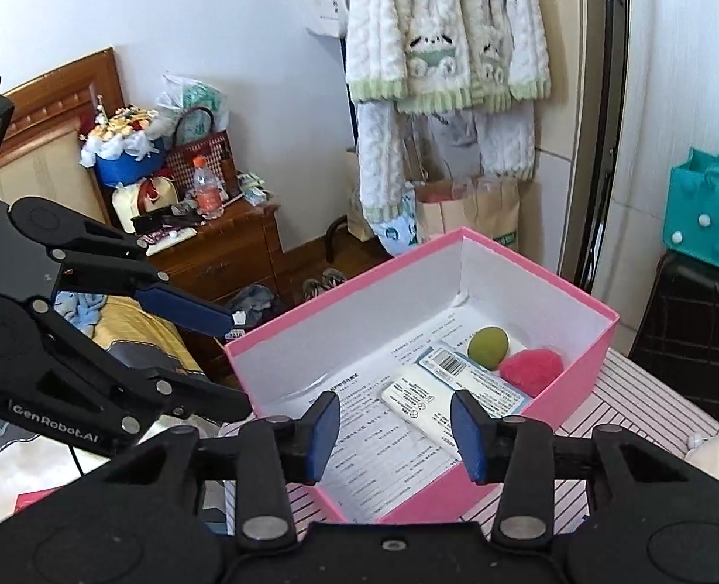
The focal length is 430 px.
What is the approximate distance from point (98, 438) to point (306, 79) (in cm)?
151.9

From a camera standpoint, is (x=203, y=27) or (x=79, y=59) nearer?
(x=79, y=59)

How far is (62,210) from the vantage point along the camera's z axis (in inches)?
7.57

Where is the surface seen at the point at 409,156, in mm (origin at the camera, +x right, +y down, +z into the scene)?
(182, -512, 1590)

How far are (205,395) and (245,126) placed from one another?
139.4 cm

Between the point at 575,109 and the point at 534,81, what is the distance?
0.187 metres

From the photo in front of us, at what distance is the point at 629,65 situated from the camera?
0.795m

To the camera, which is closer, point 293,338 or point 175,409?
point 175,409

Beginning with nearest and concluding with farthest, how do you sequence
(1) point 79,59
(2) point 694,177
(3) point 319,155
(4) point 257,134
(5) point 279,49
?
(2) point 694,177 < (1) point 79,59 < (5) point 279,49 < (4) point 257,134 < (3) point 319,155

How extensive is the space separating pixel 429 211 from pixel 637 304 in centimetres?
67.5

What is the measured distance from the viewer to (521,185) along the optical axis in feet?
4.469

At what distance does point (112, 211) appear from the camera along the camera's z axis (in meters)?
1.128

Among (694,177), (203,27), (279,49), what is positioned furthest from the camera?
(279,49)

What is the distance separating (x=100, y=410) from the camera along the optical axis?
12.9 cm

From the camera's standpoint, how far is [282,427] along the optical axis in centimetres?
10.5

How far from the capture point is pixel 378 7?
792 mm

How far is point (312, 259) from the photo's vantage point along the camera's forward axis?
1.793 m

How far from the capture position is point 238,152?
1420 mm

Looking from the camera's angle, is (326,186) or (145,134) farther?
(326,186)

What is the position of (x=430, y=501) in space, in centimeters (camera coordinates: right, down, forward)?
(4.5, 13.6, 25.8)

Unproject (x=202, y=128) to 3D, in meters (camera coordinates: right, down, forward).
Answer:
(-0.484, -0.496, 1.204)

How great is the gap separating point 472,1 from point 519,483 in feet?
3.660

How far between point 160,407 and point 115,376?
2.2 cm
